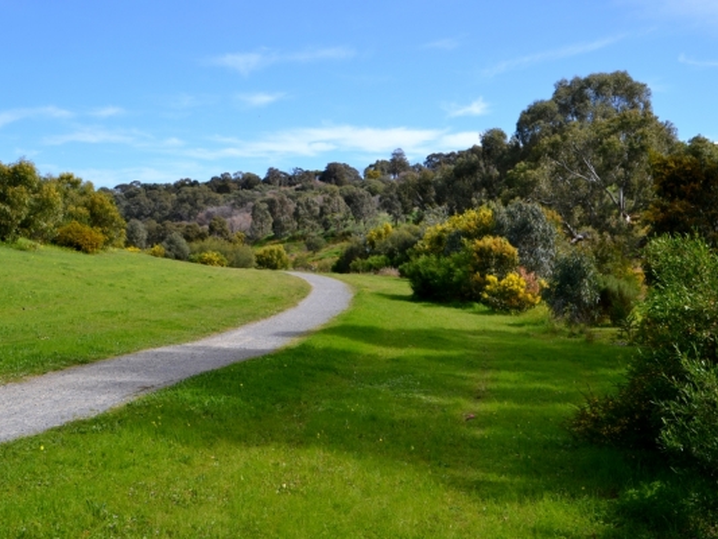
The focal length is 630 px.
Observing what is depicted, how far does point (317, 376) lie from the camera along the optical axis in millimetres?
11283

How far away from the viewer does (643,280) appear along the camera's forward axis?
69.9 feet

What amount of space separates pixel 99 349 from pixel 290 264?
48251 mm

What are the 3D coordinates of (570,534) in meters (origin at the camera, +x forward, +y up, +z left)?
(5.47, -2.32, -1.86)

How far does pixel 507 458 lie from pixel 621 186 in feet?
120

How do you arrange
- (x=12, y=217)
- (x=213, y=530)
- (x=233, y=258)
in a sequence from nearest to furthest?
(x=213, y=530) → (x=12, y=217) → (x=233, y=258)

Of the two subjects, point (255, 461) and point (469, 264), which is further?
point (469, 264)

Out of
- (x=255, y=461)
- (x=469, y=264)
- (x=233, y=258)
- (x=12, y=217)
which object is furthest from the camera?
(x=233, y=258)

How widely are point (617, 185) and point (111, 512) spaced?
40.3 meters

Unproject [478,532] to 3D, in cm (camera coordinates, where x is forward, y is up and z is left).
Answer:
(548, -231, -105)

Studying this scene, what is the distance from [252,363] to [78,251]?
100 ft

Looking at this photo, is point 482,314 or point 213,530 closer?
point 213,530

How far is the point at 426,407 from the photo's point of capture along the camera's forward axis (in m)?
9.42

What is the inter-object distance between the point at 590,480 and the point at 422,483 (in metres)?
1.85

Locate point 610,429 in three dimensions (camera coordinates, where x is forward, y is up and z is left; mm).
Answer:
(7583, -1945, -3069)

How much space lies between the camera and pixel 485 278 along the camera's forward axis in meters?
26.9

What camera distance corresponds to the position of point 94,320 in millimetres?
17639

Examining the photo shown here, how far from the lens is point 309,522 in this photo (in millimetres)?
5557

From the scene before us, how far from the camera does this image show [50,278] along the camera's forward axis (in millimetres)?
25290

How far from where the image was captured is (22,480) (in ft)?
19.6

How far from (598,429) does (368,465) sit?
296cm

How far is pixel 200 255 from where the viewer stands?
56.8 meters

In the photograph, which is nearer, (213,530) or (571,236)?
(213,530)
